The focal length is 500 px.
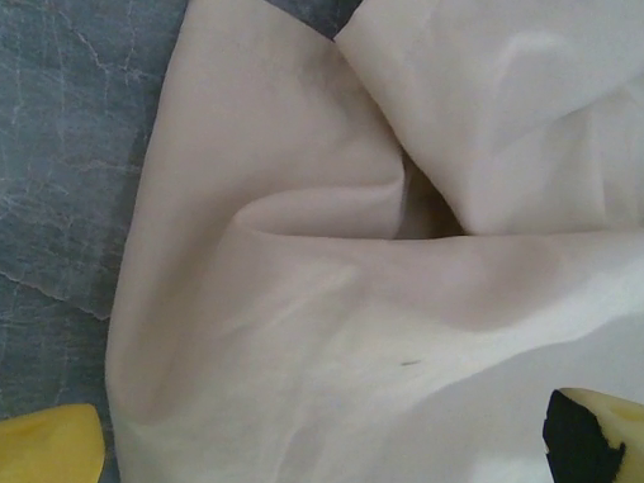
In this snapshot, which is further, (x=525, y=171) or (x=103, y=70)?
(x=525, y=171)

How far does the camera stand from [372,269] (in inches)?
5.29

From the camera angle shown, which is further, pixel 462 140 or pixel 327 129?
pixel 327 129

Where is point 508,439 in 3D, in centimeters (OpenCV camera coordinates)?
(5.8, 6.1, 15.6)

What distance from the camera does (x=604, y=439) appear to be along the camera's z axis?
76mm

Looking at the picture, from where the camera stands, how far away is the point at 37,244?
0.134 meters

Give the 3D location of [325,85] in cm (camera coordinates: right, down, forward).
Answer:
(0.1, -5.6, 17.9)

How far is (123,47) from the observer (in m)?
0.145

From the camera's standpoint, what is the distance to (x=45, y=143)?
135 millimetres

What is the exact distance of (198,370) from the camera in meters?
0.119

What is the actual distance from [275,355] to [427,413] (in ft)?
0.175

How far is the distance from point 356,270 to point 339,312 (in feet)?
0.040

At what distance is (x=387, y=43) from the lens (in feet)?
0.474

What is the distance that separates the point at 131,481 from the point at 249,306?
54 mm

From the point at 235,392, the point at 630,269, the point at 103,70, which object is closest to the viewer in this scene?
the point at 235,392

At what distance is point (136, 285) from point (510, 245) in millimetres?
114

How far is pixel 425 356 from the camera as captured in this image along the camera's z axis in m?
0.139

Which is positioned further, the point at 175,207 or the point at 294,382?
the point at 175,207

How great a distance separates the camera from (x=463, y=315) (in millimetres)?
142

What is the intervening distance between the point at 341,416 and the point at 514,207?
3.68 inches

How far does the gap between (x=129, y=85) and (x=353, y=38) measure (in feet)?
0.221

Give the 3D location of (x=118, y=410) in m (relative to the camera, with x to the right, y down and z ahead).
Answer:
(-0.051, 0.042, 0.124)

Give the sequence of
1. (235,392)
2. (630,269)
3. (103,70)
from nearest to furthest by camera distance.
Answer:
(235,392) → (103,70) → (630,269)
